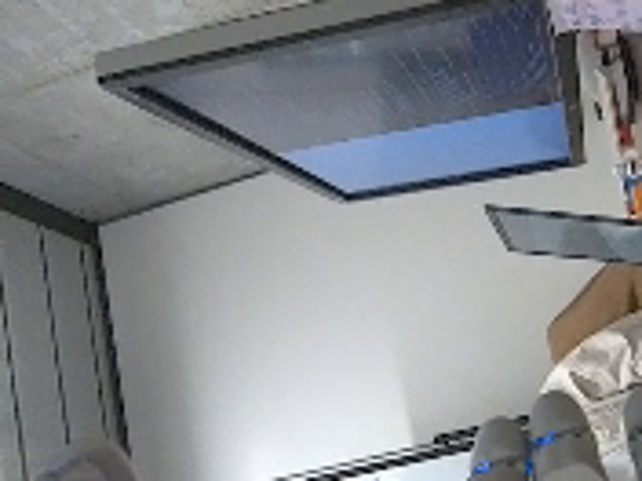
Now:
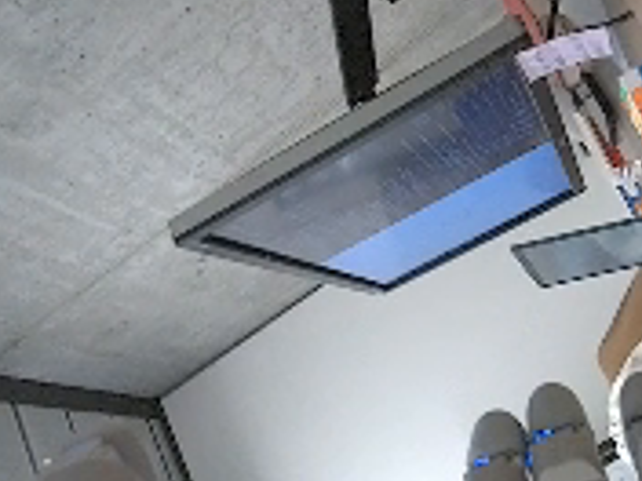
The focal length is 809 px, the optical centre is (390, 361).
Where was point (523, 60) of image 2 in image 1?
[555, 6]
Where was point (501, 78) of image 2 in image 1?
[527, 14]
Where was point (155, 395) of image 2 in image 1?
[93, 220]
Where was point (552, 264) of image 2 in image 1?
[525, 233]
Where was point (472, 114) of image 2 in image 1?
[487, 43]
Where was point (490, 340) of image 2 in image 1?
[443, 280]
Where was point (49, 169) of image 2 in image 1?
out of view
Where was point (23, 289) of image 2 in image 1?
out of view
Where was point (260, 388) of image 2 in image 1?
[204, 249]
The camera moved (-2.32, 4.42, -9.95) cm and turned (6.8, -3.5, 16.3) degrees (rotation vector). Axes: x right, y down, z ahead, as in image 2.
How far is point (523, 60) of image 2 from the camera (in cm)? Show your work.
Match in image 1: (555, 6)
Lens distortion: small, but non-square pixels can throw off triangulation
Depth ≈ 70.8 cm
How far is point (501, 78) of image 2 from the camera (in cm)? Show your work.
Match in image 1: (527, 14)
Lens distortion: small, but non-square pixels can throw off triangulation
Depth ≈ 73.5 cm
